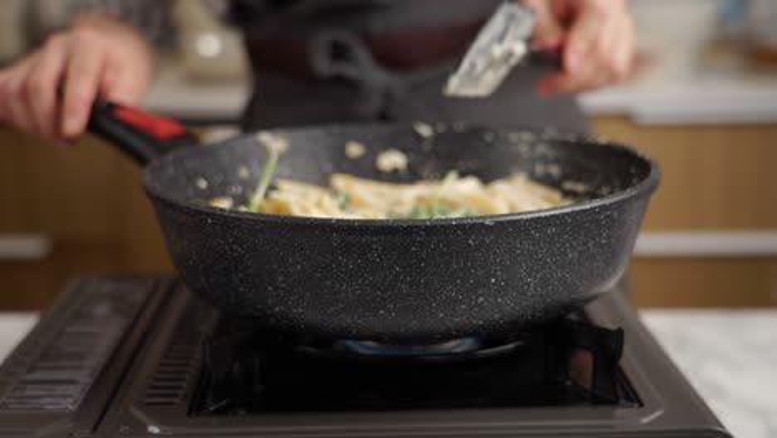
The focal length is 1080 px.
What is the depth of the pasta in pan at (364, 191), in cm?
92.3
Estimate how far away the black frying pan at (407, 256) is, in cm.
66.7
